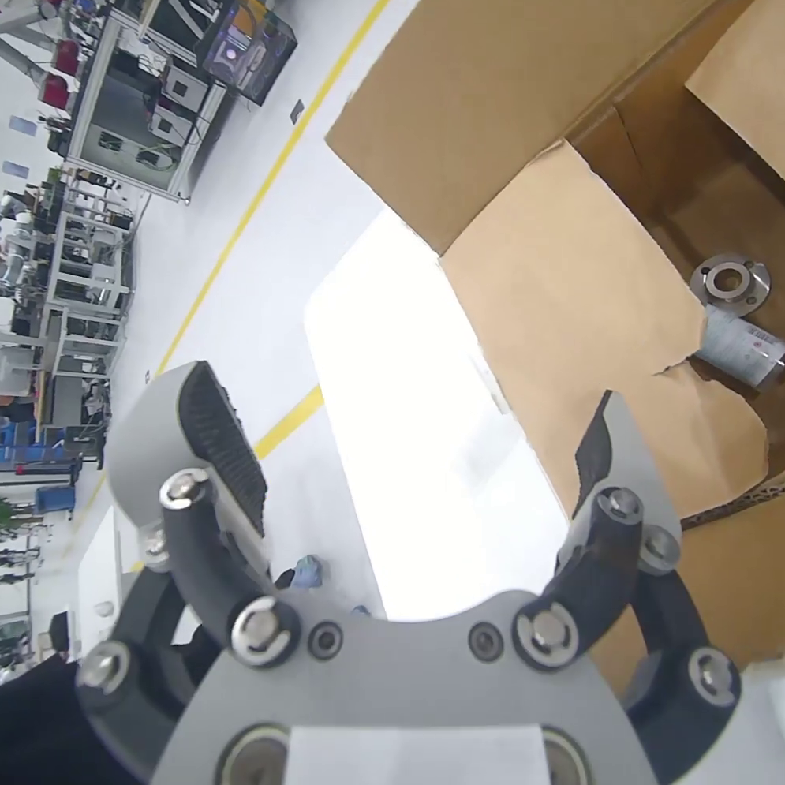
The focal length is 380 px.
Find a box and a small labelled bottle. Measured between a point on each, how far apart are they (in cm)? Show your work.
Box: at (571, 248), depth ~ 23.0 cm
Small labelled bottle: at (747, 353), depth ~ 26.3 cm
Offset across the image ~ 15.9 cm
Depth offset = 26.3 - 23.0 = 3.3 cm
Straight-line distance = sqrt(offset across the image**2 + depth offset**2) = sqrt(15.9**2 + 3.3**2) = 16.2 cm
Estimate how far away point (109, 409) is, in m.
4.46
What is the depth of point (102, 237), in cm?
425.7
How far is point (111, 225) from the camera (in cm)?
433.7
